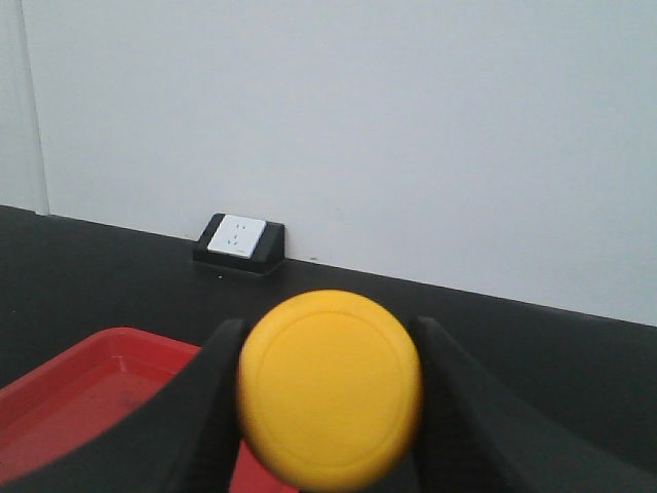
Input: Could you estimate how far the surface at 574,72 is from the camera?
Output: about 29 inches
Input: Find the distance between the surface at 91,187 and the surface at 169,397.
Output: about 44 inches
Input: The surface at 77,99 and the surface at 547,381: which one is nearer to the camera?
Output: the surface at 547,381
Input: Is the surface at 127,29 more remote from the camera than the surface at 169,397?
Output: yes
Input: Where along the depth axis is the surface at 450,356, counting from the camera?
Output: about 4 inches
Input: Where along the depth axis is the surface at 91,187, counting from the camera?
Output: about 43 inches
